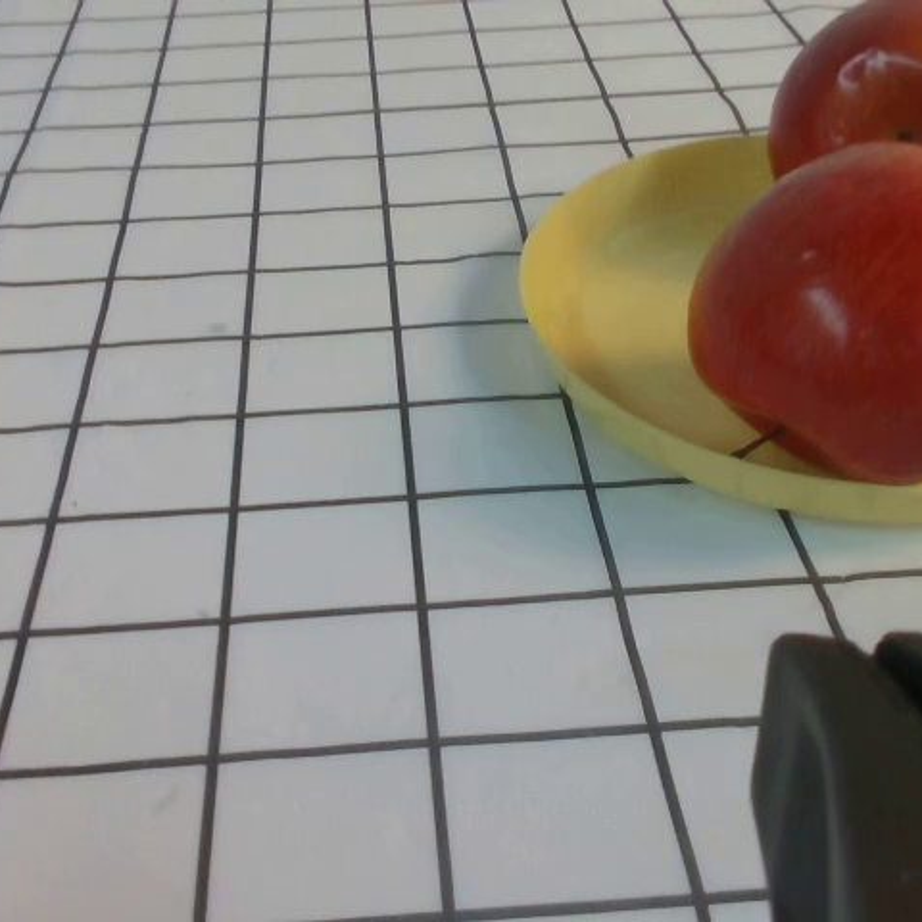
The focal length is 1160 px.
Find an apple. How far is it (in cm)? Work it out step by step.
Position in the image: (863, 302)
Edge pixels: (859, 145), (859, 479)
Apparent size = 479 − 145 = 334 px
Real size ≈ 7.6 cm
Distance = focal length × real size / apparent size = 1160 × 7.6 / 334 = 26.4 cm
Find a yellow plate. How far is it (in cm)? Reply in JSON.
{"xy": [615, 254], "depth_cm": 37.6}
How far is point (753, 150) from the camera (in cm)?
38.6
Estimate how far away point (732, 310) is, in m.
0.268
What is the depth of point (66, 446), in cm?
32.4
